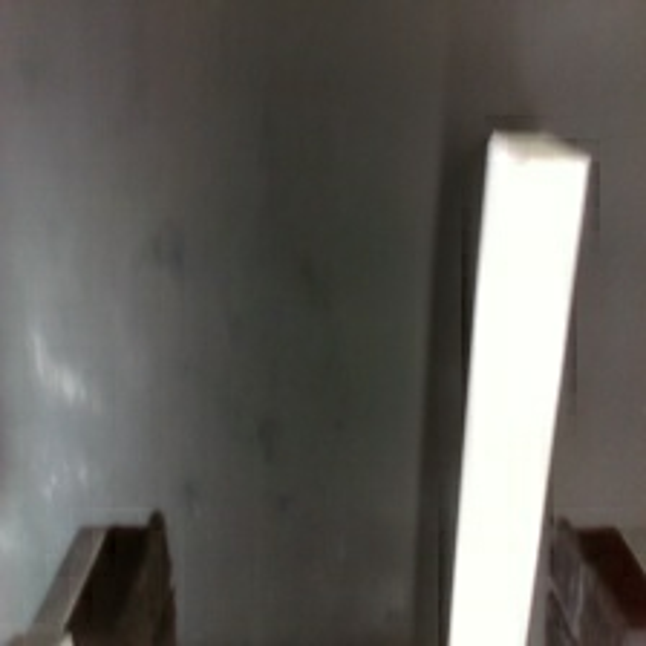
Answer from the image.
**What is the Euclidean distance between the spot at pixel (x=47, y=494) and the spot at pixel (x=67, y=488) (millimeters)? Format: JSON**
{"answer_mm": 9}

**How distant is the spot at pixel (x=188, y=477) from the spot at pixel (x=396, y=468) (millimeters)? Format: JSON**
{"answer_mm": 91}

**how far away is the spot at pixel (x=67, y=465) from the camera in this shot
Measure in millimeters. Format: JSON**
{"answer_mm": 195}

**The spot at pixel (x=102, y=364) to the spot at pixel (x=67, y=465), how far (millimeters)? Format: JSON**
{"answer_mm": 32}

**Tell me the distance between the camera and the spot at pixel (x=67, y=488). Measure in millimeters. Format: JSON**
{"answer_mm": 197}

**Determine whether the spot at pixel (x=102, y=364) is positioned at a distance of less than 100 millimeters from the camera. Format: JSON**
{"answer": false}

